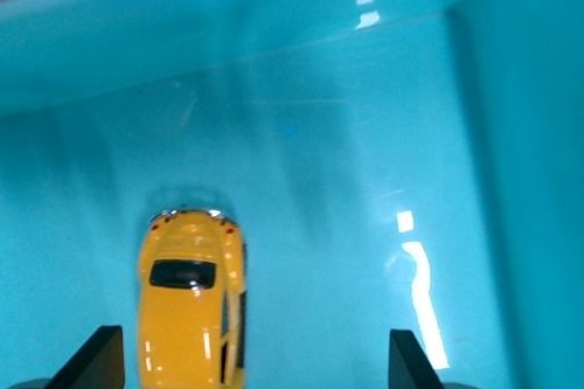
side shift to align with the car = 0.03 metres to the left
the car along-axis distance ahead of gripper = 0.02 metres
